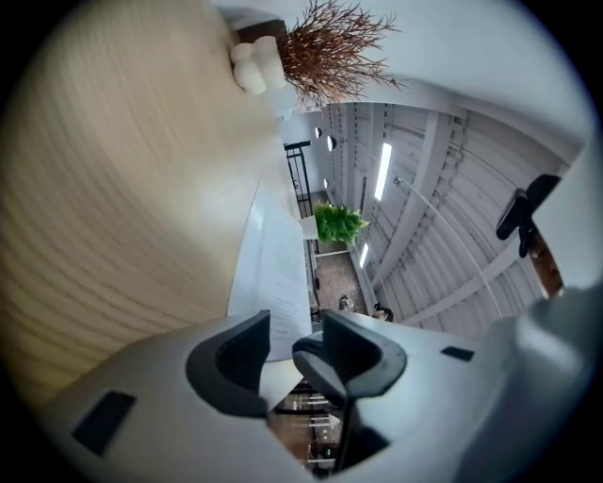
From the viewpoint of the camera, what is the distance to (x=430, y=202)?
1.912 m

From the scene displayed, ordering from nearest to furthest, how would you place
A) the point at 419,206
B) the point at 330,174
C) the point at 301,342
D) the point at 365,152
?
the point at 301,342
the point at 419,206
the point at 365,152
the point at 330,174

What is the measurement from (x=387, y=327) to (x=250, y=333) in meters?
0.085

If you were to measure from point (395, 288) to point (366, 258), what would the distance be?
132.7cm

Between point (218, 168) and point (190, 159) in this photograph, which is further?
point (218, 168)

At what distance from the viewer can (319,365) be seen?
93 mm

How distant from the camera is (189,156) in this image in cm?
8.1

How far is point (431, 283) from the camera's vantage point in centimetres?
209.0

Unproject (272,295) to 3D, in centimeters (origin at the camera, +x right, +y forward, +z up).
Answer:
(-3.7, 17.4, -7.0)

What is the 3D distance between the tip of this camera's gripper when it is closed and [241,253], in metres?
0.087

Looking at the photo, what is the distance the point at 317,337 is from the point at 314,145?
584.4 centimetres

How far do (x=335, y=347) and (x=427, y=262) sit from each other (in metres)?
3.233

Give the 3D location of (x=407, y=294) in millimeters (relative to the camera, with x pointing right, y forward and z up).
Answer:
(2579, 2876, -1309)

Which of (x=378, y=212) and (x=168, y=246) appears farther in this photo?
(x=378, y=212)

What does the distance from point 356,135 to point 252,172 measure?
214.87 inches

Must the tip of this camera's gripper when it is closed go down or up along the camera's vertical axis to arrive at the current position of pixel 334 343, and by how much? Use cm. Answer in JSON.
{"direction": "down", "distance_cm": 1.9}

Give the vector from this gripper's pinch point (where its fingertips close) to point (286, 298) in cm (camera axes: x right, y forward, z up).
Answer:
(-2.9, 8.8, -3.0)

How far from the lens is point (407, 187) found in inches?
95.60

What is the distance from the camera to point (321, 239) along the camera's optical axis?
0.587 m

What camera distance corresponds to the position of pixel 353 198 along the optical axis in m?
5.123

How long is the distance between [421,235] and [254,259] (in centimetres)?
323.5

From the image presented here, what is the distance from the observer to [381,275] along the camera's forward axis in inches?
147.61

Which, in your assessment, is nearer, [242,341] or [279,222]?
[242,341]

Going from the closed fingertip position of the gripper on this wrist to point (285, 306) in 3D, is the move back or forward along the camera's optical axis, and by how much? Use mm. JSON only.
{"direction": "forward", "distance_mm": 78}

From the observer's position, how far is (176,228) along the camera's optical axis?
6.9cm

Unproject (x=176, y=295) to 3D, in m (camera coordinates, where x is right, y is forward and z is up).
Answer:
(-0.069, 0.061, -0.030)

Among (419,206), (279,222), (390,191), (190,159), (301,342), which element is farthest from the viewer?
(390,191)
